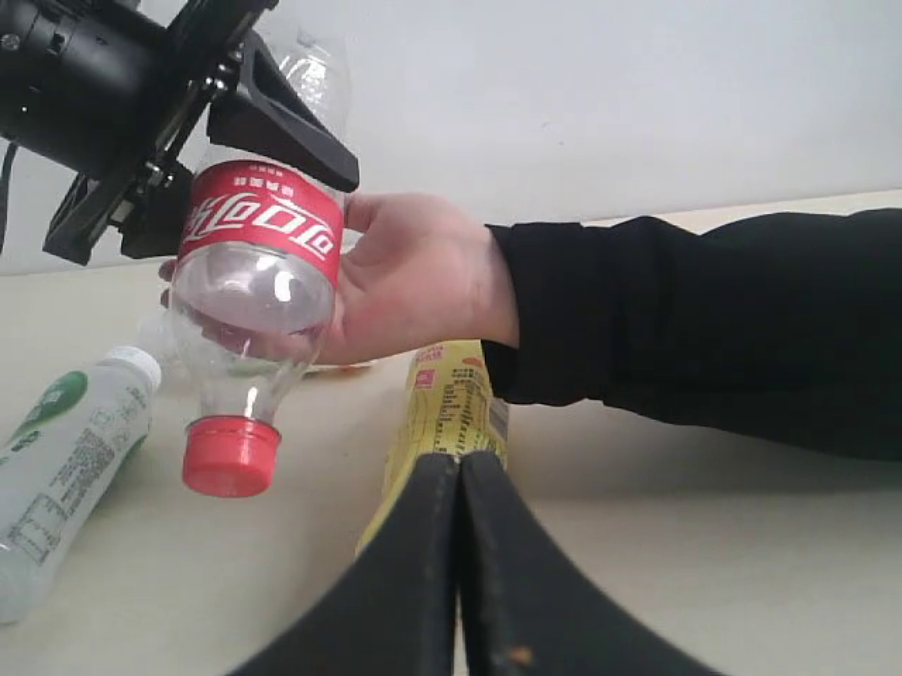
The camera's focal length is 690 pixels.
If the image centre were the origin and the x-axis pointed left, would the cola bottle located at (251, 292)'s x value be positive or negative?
positive
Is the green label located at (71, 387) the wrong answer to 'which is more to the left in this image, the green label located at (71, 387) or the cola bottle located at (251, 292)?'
no
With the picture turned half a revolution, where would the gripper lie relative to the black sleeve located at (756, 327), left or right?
right
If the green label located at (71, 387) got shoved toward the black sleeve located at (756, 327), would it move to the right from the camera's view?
yes
